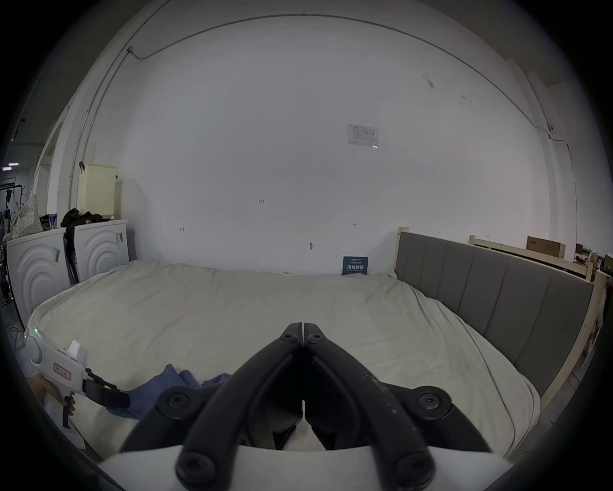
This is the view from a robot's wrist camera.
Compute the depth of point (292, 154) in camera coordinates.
About 1104 mm.
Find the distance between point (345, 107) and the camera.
About 1044 mm.
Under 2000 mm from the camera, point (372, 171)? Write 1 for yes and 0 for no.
1
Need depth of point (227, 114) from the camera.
About 1038 mm.
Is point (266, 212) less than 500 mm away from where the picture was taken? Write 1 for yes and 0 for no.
0
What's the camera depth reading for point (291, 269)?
About 1217 mm.
